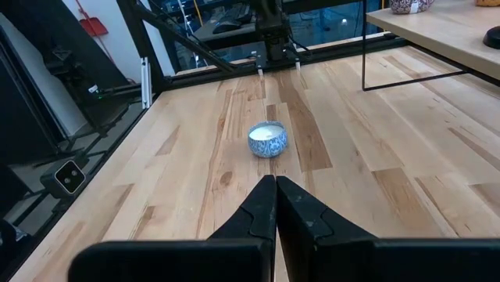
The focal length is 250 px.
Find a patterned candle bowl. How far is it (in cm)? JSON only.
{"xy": [268, 135], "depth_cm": 40.3}
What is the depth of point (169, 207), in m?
0.35
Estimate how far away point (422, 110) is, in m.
0.42
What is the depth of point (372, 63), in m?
0.64
